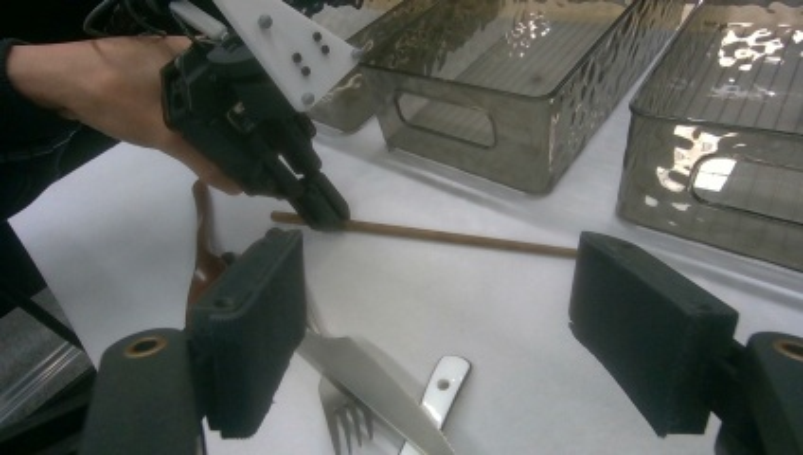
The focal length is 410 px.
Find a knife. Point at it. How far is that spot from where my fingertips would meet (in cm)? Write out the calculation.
Where the fingertips would meet: pixel (433, 251), depth ≈ 11.2 cm
Knife: pixel (336, 355), depth ≈ 22.2 cm
Forward = object depth - fingertip depth = 22.2 - 11.2 = 11.0 cm
Right of the fingertips ≈ -4.4 cm
Down from the fingertips ≈ 6.2 cm
Straight-line distance = √(forward² + right² + down²) = √(11.0² + (-4.4)² + 6.2²) = 13.4 cm
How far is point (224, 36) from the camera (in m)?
0.207
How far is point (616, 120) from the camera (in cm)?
30.7
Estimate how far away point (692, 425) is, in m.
0.070
